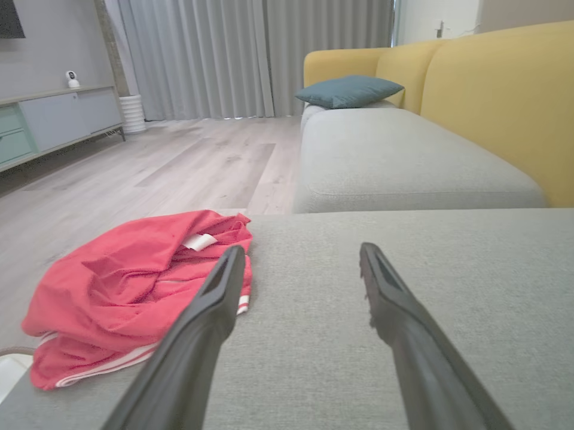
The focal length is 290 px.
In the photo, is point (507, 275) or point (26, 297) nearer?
point (507, 275)

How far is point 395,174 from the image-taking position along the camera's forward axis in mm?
663

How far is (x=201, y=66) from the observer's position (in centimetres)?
358.1

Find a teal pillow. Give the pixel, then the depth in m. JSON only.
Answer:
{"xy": [349, 91], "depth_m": 1.637}

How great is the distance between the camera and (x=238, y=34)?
3.385 metres

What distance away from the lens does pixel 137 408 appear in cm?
5.2

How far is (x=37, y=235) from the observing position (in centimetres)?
127.5

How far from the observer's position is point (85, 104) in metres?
2.370

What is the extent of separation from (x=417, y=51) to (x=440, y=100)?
1.702ft

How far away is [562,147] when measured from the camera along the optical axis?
23.85 inches

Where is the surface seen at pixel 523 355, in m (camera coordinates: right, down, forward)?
(0.189, 0.112, 0.213)

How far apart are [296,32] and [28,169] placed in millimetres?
2898

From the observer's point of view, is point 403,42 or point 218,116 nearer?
point 403,42

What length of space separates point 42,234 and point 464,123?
1.776 m

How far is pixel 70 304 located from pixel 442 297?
0.339 m

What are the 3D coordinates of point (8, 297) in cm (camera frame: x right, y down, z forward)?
(-88.1, 26.0, 91.2)

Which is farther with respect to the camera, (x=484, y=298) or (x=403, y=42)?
(x=403, y=42)

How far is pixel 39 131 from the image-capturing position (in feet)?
6.422
